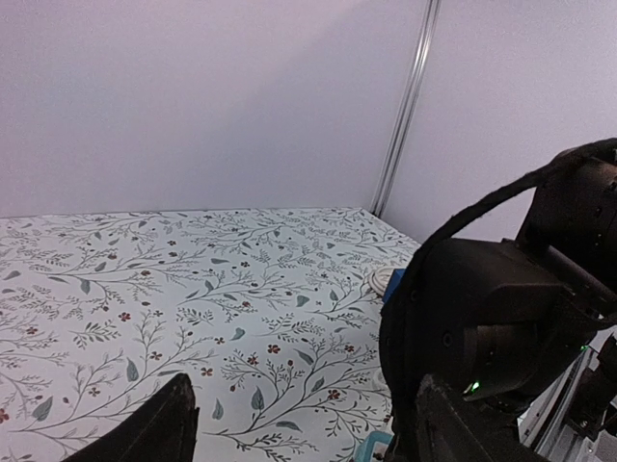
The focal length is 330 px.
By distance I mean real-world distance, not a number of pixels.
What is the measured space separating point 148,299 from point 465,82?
2.870 feet

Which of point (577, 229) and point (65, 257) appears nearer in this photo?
point (577, 229)

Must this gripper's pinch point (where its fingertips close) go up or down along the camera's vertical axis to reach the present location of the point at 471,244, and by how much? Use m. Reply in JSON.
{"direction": "up", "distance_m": 0.045}

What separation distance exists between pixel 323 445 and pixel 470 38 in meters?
0.950

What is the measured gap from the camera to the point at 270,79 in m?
0.669

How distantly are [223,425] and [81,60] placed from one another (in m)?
0.615

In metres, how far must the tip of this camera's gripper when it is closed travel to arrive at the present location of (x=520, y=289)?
0.080

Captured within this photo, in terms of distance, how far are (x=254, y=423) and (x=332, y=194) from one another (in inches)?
27.79

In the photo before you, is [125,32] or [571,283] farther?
[125,32]

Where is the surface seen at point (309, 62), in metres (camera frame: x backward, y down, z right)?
(-0.697, -0.379, 0.010)

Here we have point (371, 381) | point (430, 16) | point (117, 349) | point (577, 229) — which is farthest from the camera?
point (430, 16)

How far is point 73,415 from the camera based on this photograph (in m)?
0.225

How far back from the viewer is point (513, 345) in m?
0.103

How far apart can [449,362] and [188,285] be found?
432 millimetres

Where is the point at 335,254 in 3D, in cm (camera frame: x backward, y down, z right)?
(-67.7, 6.0, 6.3)

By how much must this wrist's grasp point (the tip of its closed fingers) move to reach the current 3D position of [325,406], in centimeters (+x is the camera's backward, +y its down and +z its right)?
(-23.3, 14.7, 2.1)

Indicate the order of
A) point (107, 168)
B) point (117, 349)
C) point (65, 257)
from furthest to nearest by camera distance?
point (107, 168), point (65, 257), point (117, 349)

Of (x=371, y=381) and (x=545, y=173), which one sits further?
(x=371, y=381)

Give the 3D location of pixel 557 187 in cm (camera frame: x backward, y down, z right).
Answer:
(-12.9, -1.9, 12.4)

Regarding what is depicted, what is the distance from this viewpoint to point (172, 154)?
631mm

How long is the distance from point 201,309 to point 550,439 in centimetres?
52.5

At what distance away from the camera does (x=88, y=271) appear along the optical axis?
423 mm

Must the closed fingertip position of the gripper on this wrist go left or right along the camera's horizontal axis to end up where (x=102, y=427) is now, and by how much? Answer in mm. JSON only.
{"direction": "left", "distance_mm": 191}

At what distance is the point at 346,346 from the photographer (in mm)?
425

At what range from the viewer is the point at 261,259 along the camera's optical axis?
0.590 m

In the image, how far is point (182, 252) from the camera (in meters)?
0.544

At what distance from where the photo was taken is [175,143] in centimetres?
62.5
